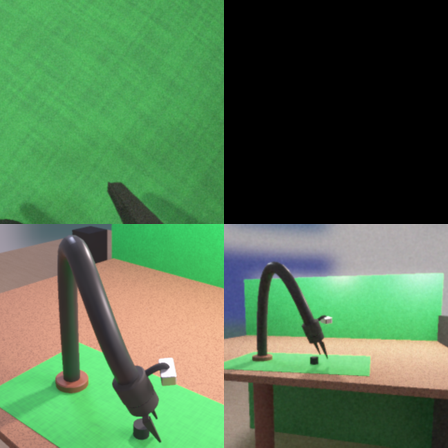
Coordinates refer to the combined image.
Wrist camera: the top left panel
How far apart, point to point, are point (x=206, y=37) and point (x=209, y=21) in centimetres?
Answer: Measured point to point, point (x=206, y=37) and point (x=209, y=21) are 1.2 cm apart.
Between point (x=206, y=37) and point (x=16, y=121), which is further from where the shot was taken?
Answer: As for point (x=16, y=121) and point (x=206, y=37), the farther away is point (x=206, y=37).
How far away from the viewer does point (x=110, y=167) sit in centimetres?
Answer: From where the picture was taken, point (x=110, y=167) is about 17.4 cm away.
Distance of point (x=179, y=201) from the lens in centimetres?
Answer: The image puts point (x=179, y=201) at a depth of 17.7 cm.
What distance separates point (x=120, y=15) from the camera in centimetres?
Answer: Point (x=120, y=15) has a depth from the camera of 19.0 cm.
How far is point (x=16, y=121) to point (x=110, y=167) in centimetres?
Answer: The 3D distance between point (x=16, y=121) and point (x=110, y=167) comes to 5.5 cm.
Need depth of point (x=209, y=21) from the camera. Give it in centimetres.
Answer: The depth of point (x=209, y=21) is 20.1 cm.
